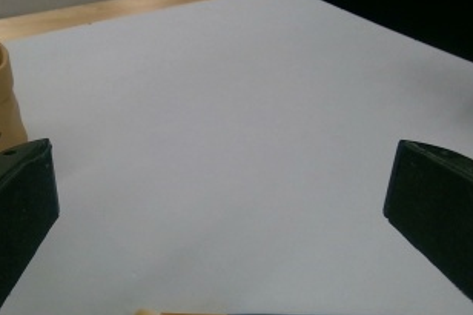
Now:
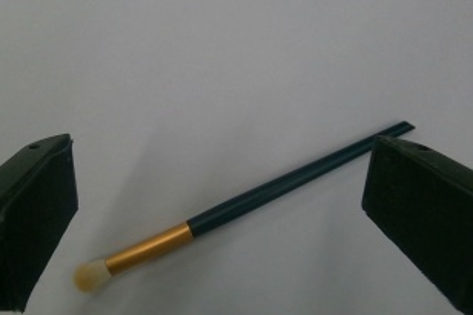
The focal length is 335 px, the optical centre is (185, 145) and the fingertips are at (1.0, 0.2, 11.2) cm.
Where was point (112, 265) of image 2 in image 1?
out of view
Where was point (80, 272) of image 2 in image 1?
[138, 313]
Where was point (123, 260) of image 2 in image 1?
out of view
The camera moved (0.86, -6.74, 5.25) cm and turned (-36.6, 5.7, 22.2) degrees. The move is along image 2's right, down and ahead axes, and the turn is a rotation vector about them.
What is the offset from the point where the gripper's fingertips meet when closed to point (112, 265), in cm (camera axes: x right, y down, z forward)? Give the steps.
Same point in image 1: out of view, so can't triangulate
Depth ~ 12.6 cm
Right of the camera = (x - centre x) * depth / focal length = (112 - 185) * 12.6 / 335 = -2.7 cm
Down from the camera = (y - centre y) * depth / focal length = (265 - 145) * 12.6 / 335 = 4.5 cm
Offset = (right, down, depth) - fingertips = (-2.7, 4.5, 12.6) - (1.0, 0.2, 11.2) = (-3.7, 4.3, 1.4) cm
If I closed now, would that point be between the fingertips? no
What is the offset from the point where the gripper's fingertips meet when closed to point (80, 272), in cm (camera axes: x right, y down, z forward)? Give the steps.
Same point in image 1: (138, 313)
Lens distortion: small
With the camera's turn undone = (138, 313) rotated by (36.6, -5.7, -22.2) degrees = (131, 103)
Shift in y = 103 - 272 = -169 px
Pixels from centre = 103 - 145 = -42 px
Depth = (focal length * move down - pixels from centre * move ahead) / shift = (335 * (-6.74) - (-42) * 5.25) / (-169) = (-2257.9 - (-220.5)) / (-169) = -2037.4 / (-169) = 12.1 cm
Right of the camera = (x - centre x) * depth / focal length = (80 - 185) * 12.1 / 335 = -3.8 cm
Down from the camera = (y - centre y) * depth / focal length = (272 - 145) * 12.1 / 335 = 4.6 cm
Offset = (right, down, depth) - fingertips = (-3.8, 4.6, 12.1) - (1.0, 0.2, 11.2) = (-4.8, 4.4, 0.9) cm
If I closed now, would that point be between the fingertips? no
